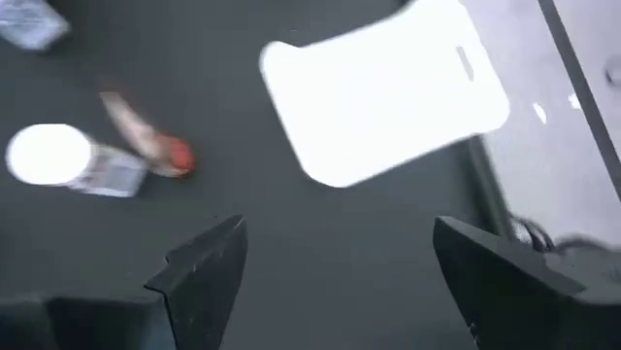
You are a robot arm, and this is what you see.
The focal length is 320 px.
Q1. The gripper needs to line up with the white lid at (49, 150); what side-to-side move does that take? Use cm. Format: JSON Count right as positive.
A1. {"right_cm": -20.3}

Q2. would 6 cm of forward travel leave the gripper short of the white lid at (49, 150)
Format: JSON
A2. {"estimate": true}

